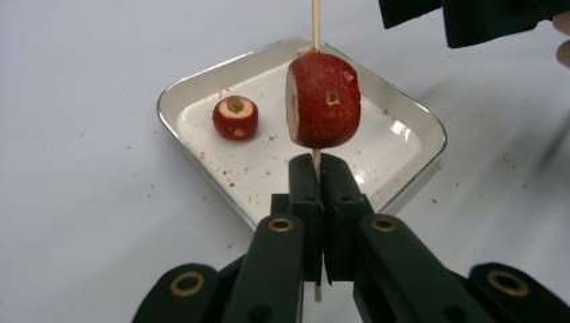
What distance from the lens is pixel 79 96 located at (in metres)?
0.204

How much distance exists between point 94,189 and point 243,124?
0.091 meters

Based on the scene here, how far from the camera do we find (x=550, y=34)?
0.345m

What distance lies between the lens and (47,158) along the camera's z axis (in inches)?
6.73

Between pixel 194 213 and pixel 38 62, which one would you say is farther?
pixel 38 62

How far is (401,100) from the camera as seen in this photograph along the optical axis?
0.703 ft

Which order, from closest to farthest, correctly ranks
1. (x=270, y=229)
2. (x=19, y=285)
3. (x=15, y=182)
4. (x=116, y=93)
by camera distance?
(x=270, y=229) → (x=19, y=285) → (x=15, y=182) → (x=116, y=93)

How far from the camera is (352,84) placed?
7.9cm

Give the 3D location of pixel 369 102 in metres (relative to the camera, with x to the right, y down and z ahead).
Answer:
(0.066, -0.046, 0.229)

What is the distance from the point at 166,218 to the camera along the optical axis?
0.156m

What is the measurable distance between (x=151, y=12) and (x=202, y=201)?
221 mm

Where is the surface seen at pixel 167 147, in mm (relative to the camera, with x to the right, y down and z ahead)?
(-75, -9, 184)

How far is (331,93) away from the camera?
75mm

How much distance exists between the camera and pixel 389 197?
176mm

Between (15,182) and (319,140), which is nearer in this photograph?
(319,140)

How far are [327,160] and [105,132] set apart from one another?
0.533 feet

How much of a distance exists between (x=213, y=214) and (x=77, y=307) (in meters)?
0.070

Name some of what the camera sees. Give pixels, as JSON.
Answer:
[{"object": "thin wooden skewer", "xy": [316, 26]}, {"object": "shallow rectangular metal tray", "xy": [416, 162]}]
